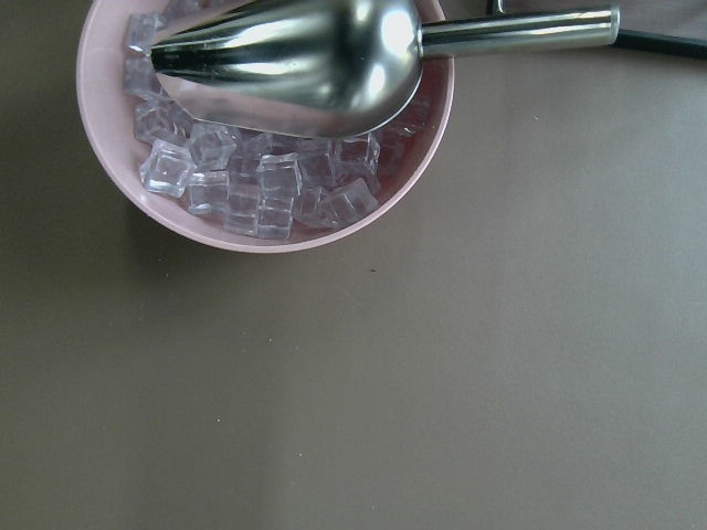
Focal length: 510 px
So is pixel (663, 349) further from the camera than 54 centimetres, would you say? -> no
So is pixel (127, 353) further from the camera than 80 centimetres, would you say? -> no
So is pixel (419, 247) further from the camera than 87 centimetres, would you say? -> no
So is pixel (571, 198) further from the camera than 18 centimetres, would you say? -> yes
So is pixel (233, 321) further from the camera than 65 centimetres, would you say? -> no
